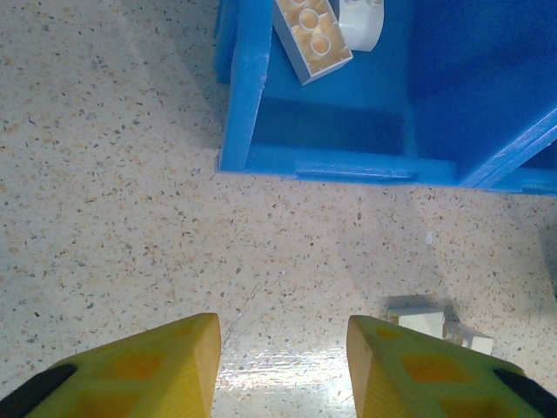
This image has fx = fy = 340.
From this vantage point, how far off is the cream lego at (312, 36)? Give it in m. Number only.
0.208
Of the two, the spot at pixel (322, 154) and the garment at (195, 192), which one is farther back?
no garment in this image
